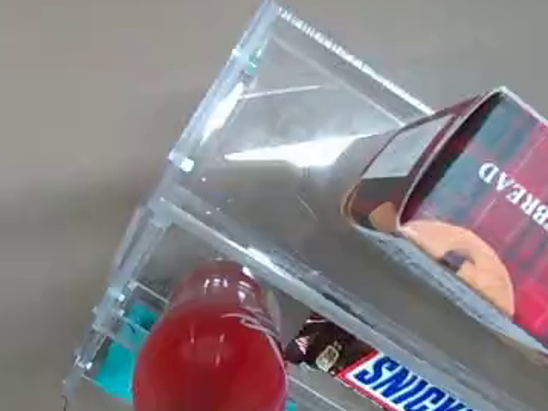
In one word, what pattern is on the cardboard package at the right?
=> Plaid
how about the spot at column 455, row 349, is it farther than 800 millimeters from the camera
True or false?
=> false
Say the depth of the spot at column 466, row 375. No need to be exact. Reply in plain English.
=> The spot at column 466, row 375 sits 277 millimeters from the camera.
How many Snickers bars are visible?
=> One
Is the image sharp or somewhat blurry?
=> Somewhat blurry
Which object lies further away from the lens, the spot at column 325, row 364 or the spot at column 501, row 119? Reply in plain English.
=> Of the spot at column 325, row 364 and the spot at column 501, row 119, the camera is farther from the spot at column 325, row 364.
Looking at this photo, what's the depth of the spot near column 206, row 373? No need to be exact. Reply in plain English.
=> Looking through the camera, the spot near column 206, row 373 is about 160 millimeters away.
